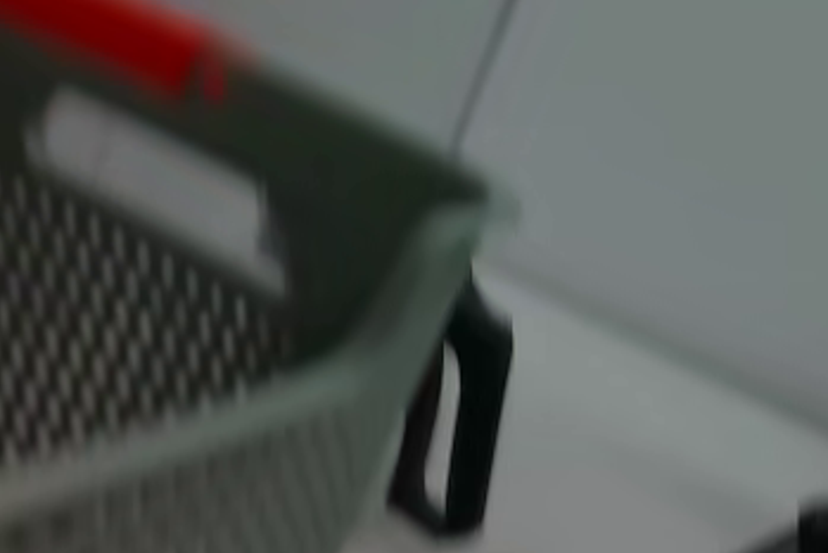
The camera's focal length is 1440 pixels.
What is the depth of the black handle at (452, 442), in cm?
58.2
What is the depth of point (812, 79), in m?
0.92
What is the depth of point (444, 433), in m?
0.61
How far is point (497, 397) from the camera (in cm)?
55.2
